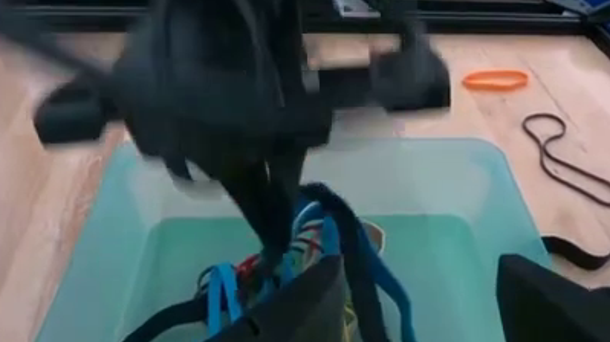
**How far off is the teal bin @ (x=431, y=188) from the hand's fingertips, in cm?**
25.6

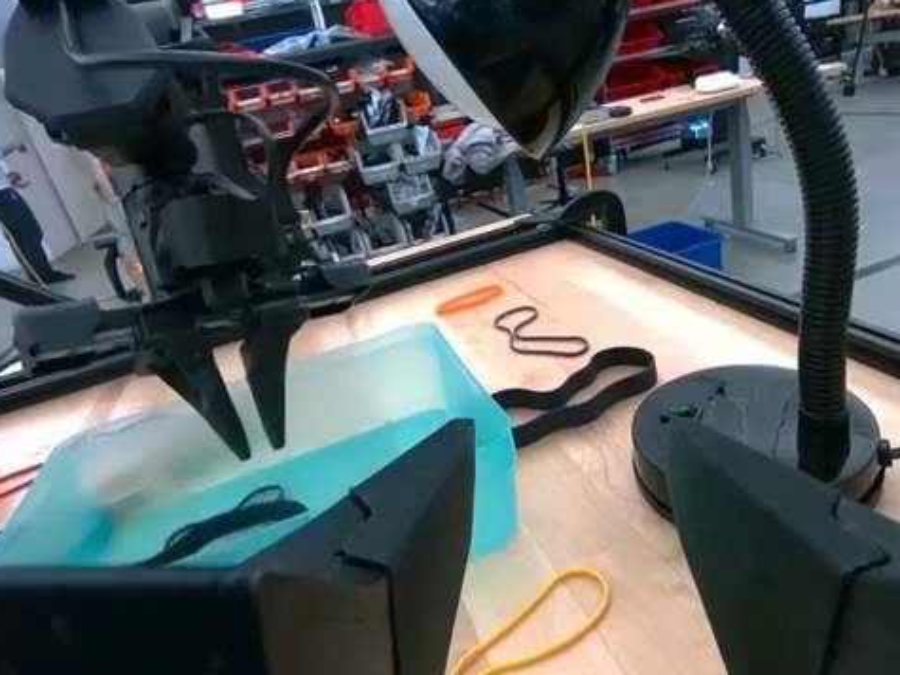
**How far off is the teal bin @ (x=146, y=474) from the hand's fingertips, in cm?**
40.3

